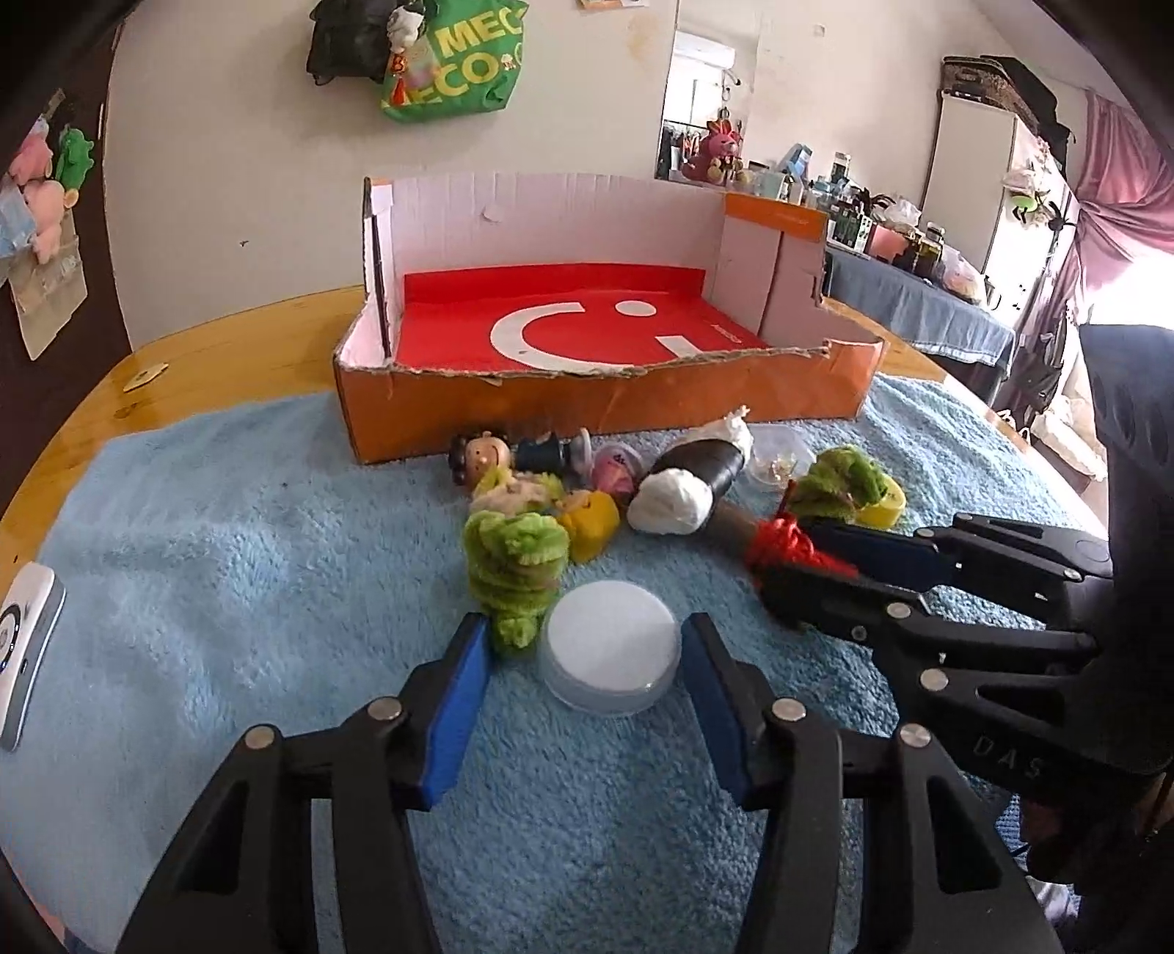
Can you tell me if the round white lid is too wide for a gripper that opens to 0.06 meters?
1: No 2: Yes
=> 1
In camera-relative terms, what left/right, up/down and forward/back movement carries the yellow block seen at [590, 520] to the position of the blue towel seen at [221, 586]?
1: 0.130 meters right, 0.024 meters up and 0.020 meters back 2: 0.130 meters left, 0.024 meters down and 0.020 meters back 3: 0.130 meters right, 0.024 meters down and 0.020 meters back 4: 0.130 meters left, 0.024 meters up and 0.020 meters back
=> 2
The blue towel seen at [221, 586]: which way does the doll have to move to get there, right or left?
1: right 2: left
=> 2
